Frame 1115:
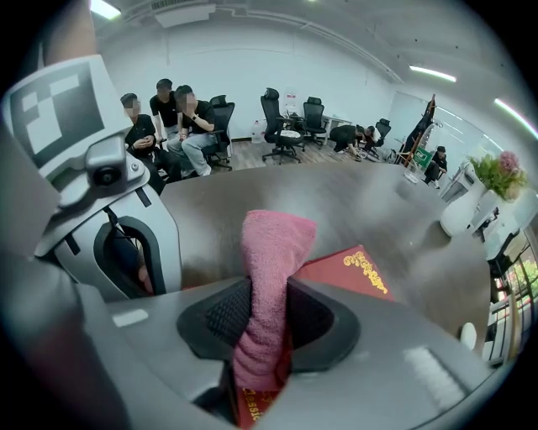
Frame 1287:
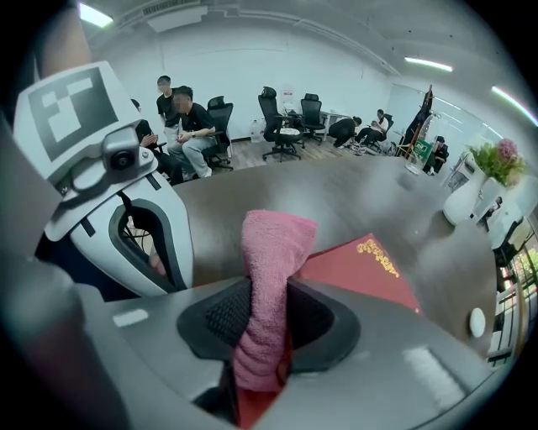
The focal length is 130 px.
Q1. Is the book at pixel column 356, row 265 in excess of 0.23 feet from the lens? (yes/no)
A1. yes

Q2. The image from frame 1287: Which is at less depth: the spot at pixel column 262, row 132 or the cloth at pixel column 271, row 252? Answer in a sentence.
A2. Comparing the spot at pixel column 262, row 132 and the cloth at pixel column 271, row 252, the smaller distance from the camera belongs to the cloth at pixel column 271, row 252.

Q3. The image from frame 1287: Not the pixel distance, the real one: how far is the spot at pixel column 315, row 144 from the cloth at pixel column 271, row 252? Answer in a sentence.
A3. Going straight from the spot at pixel column 315, row 144 to the cloth at pixel column 271, row 252 covers 10.5 feet.

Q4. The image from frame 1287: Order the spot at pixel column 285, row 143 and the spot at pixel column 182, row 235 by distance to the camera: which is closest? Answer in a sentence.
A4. Comparing the spot at pixel column 285, row 143 with the spot at pixel column 182, row 235, the nearer to the camera is the spot at pixel column 182, row 235.

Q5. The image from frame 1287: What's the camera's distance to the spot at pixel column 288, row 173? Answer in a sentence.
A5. The range from the camera to the spot at pixel column 288, row 173 is 1.1 feet.

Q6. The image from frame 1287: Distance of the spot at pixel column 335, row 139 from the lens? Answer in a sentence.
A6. Seen from the camera, the spot at pixel column 335, row 139 lies at a depth of 9.5 feet.

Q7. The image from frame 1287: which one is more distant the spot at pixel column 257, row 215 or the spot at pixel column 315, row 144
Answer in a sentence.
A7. Of the spot at pixel column 257, row 215 and the spot at pixel column 315, row 144, the more distant from the viewpoint is the spot at pixel column 315, row 144.

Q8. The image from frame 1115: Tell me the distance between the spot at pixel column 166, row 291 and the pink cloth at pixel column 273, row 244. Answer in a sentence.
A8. The spot at pixel column 166, row 291 and the pink cloth at pixel column 273, row 244 sit about 0.3 feet from each other.

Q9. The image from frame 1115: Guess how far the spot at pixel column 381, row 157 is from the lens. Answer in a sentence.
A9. As far as I can tell, the spot at pixel column 381, row 157 is 8.7 feet from the camera.

